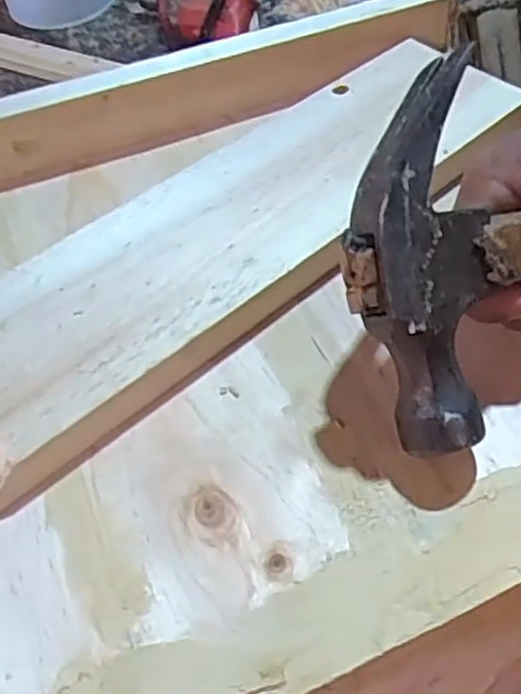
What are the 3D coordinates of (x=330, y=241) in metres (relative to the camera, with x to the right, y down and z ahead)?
(0.029, -0.044, 0.301)

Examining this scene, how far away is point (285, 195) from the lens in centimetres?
32.2

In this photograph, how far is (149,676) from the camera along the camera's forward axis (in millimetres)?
222

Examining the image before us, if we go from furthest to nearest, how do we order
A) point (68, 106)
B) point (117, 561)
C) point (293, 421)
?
1. point (68, 106)
2. point (293, 421)
3. point (117, 561)

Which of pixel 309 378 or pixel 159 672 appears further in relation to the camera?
pixel 309 378

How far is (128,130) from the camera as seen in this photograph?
1.216ft

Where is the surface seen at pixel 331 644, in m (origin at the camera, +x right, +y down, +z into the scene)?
(0.022, 0.090, 0.223)

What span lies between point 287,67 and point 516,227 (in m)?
0.194

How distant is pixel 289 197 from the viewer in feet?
1.052

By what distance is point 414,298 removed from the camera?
227mm

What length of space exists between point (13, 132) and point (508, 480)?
275 mm

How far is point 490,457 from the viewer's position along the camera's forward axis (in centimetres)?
25.4

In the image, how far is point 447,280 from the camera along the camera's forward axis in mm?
231

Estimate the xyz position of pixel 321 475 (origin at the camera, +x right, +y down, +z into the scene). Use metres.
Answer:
(0.022, 0.045, 0.256)

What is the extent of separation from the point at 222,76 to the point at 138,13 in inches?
38.52

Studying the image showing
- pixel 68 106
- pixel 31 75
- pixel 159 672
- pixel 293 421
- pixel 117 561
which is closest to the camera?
pixel 159 672

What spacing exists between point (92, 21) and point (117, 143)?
975mm

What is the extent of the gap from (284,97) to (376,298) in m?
0.210

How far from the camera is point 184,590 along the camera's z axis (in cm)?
23.6

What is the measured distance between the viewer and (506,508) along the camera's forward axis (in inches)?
9.59

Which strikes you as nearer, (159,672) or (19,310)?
(159,672)

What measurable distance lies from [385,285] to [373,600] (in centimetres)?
9.9

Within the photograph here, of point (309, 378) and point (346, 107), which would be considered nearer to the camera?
point (309, 378)
